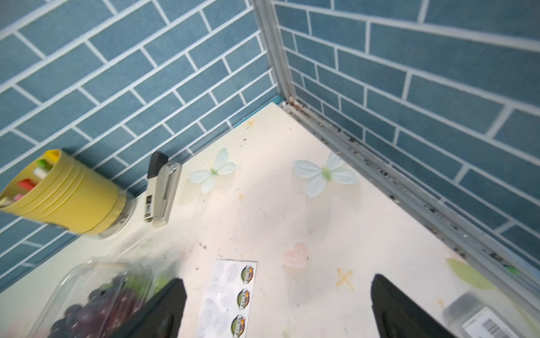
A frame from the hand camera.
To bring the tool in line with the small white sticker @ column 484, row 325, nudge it right.
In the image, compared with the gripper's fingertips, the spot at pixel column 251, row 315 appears lower.
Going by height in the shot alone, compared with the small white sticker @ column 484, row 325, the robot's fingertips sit higher.
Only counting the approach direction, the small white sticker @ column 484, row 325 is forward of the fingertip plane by 1.7 in.
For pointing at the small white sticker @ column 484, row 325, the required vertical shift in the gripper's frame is down.
